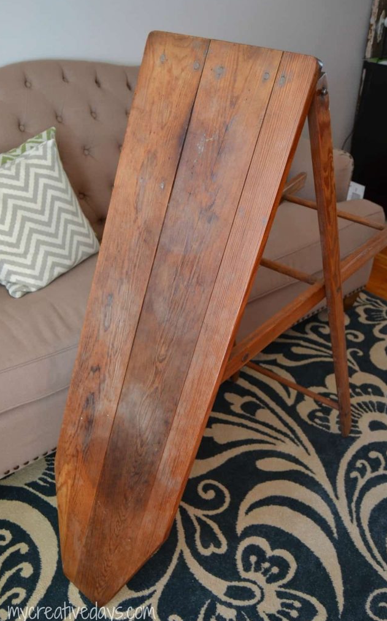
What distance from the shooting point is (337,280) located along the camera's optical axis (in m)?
1.25

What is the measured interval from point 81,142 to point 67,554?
1156mm

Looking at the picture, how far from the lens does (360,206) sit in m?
2.05

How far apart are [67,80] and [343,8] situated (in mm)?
1592

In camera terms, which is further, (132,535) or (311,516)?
(311,516)

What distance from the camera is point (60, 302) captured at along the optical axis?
54.5 inches

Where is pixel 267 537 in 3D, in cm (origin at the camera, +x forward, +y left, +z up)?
(128, -17, -52)

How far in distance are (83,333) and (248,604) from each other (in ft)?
2.10

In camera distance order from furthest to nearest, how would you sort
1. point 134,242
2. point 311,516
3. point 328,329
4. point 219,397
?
point 328,329 → point 219,397 → point 311,516 → point 134,242

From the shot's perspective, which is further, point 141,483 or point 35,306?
point 35,306

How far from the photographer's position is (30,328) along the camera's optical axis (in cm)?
128

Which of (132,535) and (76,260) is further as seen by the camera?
(76,260)

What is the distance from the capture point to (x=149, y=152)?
3.40 ft

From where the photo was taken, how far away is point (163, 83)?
102cm

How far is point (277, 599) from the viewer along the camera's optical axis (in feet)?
3.78

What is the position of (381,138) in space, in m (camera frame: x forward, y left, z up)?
(2.86, -0.95, 0.87)

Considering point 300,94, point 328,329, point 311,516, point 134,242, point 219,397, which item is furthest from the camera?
point 328,329

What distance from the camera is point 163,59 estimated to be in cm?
101

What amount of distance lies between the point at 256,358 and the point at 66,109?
99 cm

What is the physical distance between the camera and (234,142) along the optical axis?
37.2 inches

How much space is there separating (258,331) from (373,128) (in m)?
2.12

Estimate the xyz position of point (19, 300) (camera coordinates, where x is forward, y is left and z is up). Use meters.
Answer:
(1.38, 0.43, 0.03)

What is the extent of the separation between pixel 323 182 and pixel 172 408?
1.64ft
